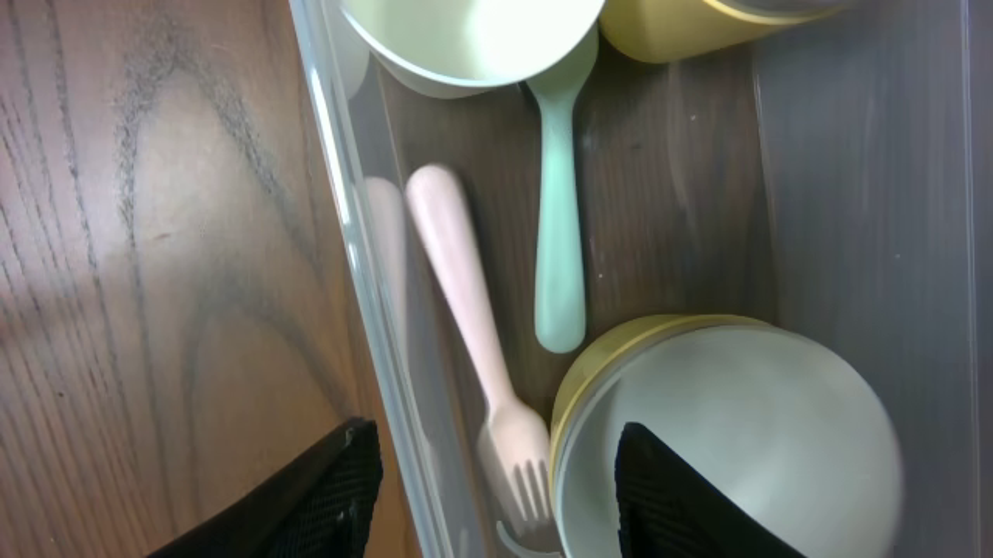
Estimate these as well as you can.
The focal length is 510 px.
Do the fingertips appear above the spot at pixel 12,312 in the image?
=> No.
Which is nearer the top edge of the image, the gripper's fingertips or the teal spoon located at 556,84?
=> The teal spoon located at 556,84.
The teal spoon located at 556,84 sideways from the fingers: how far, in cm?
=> 2.6 cm right.
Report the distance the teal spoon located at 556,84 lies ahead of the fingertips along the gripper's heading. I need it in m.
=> Around 0.150 m.
